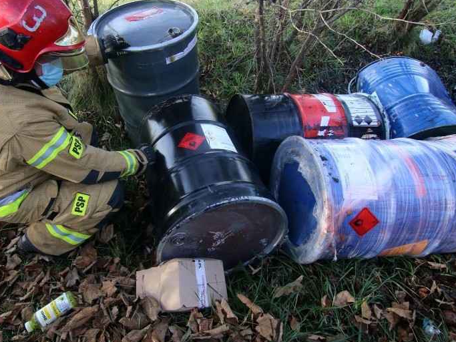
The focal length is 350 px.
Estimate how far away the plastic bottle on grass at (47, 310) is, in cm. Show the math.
Opposite edges: (25, 329), (75, 296)
Physical size: about 38.1 cm
Apparent size = sqrt((75 - 25)^2 + (329 - 296)^2) = 60 px
Depth = focal length * physical size / apparent size = 350 * 38.1 / 60 = 222.2 cm
